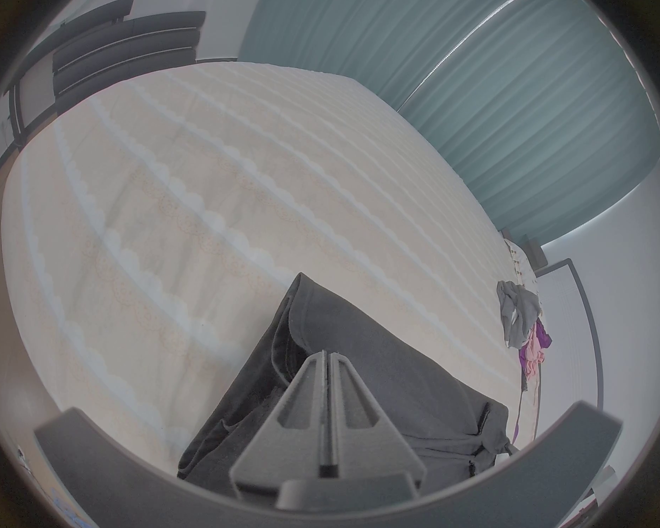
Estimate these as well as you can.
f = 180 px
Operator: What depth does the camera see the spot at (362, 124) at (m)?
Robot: Around 0.418 metres.
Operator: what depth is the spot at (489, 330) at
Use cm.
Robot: 35.6 centimetres, roughly.
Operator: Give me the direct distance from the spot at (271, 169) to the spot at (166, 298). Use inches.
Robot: approx 7.0 inches
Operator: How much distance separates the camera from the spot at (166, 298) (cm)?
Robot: Roughly 10.7 centimetres.
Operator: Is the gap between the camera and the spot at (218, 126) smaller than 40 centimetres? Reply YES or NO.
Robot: YES.
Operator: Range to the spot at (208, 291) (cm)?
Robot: Roughly 12.7 centimetres from the viewpoint.
